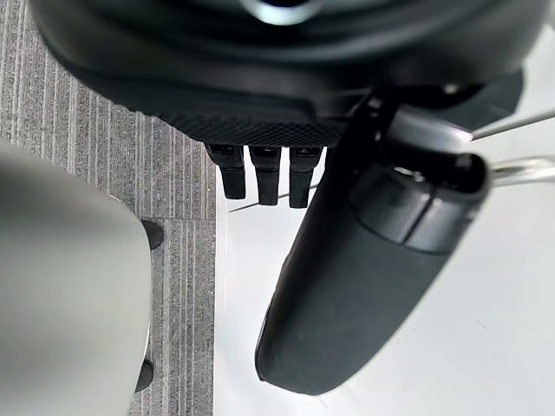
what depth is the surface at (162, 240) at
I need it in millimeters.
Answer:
583 millimeters
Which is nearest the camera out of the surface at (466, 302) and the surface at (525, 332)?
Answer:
the surface at (525, 332)
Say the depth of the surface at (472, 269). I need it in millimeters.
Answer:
128 millimeters
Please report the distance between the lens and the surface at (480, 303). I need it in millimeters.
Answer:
125 millimeters
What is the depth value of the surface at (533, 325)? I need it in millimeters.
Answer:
106 millimeters
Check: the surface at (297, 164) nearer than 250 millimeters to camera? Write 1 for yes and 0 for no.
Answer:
1
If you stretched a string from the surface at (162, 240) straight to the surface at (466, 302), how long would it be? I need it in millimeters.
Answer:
589 millimeters
